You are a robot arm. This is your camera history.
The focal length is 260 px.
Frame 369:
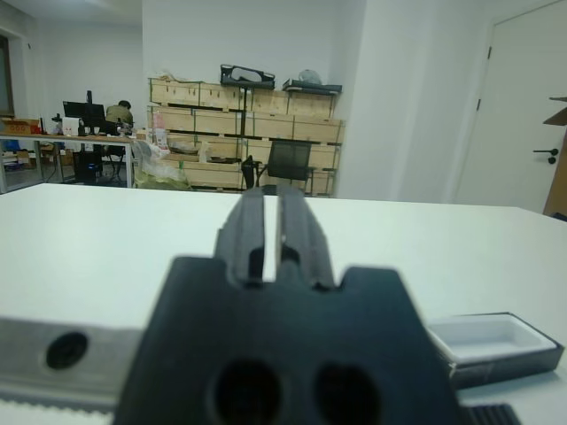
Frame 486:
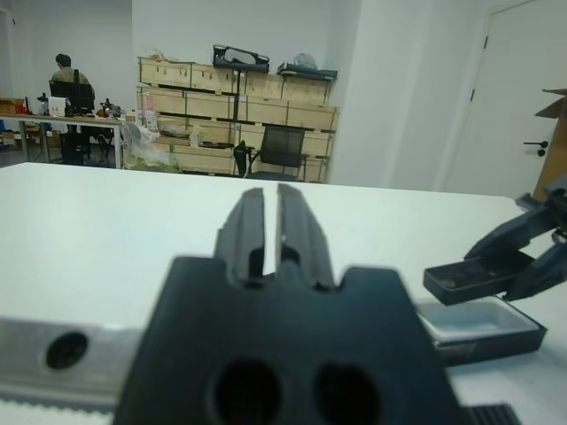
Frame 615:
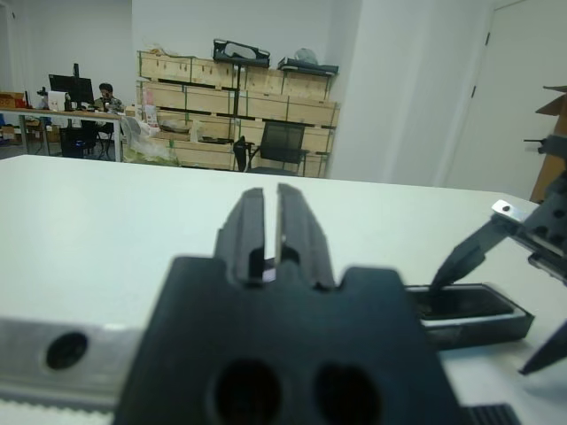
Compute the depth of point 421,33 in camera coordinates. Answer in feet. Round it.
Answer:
8
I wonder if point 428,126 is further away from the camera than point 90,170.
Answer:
Yes
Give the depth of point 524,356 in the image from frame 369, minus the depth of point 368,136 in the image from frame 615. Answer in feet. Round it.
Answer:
-8
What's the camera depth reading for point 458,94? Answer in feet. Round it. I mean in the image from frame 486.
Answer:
8
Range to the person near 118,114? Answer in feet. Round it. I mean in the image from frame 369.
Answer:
10
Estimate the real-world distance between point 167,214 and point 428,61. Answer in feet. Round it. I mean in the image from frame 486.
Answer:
10
